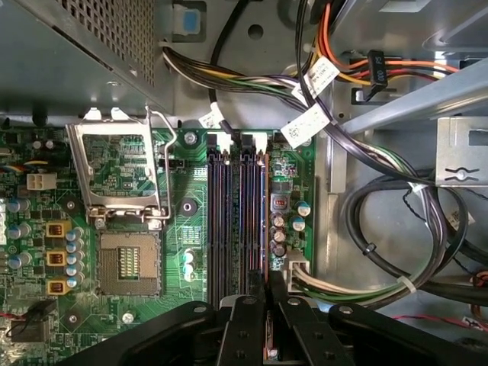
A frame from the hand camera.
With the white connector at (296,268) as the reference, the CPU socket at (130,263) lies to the left in the picture.
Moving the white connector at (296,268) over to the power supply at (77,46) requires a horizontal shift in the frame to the left.
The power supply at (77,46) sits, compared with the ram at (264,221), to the left in the photo.
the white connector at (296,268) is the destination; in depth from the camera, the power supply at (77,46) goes farther
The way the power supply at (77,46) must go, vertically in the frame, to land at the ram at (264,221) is down.
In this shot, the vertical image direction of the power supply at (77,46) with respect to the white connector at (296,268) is up.
